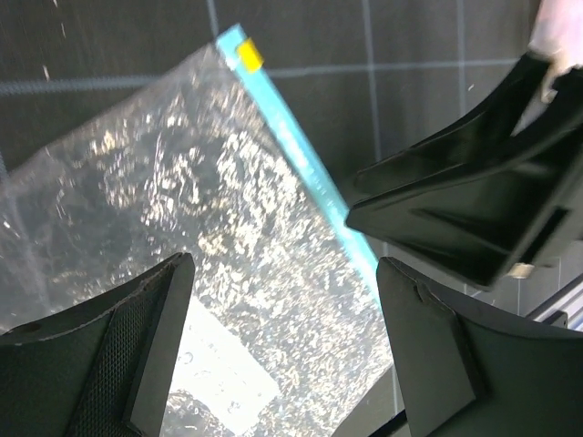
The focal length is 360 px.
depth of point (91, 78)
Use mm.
156 mm

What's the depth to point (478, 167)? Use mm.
157 mm

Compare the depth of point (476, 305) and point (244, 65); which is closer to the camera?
point (476, 305)

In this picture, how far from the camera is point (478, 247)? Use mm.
175 mm

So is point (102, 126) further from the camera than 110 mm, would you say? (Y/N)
Y

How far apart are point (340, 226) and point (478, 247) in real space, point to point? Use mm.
92 mm

